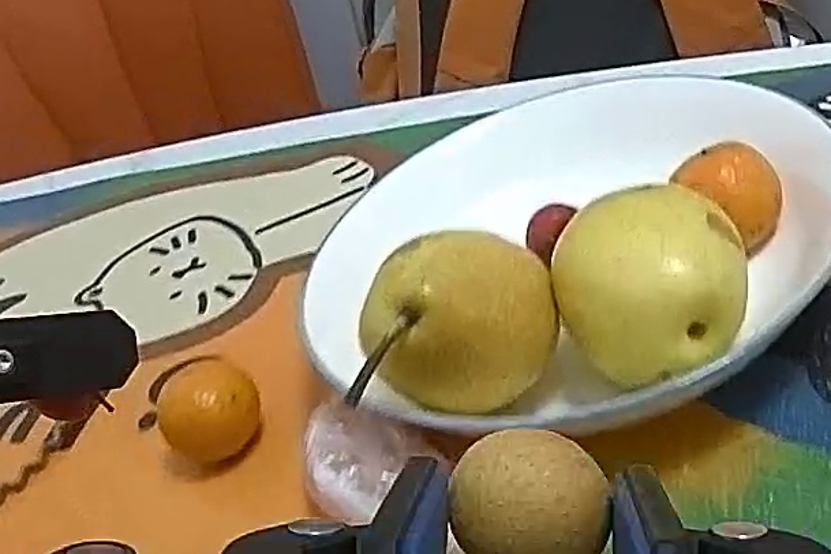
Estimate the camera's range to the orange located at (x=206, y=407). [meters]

0.361

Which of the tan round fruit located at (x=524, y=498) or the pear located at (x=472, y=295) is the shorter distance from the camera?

tan round fruit

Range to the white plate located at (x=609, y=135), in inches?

17.4

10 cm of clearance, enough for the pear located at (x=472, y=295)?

yes

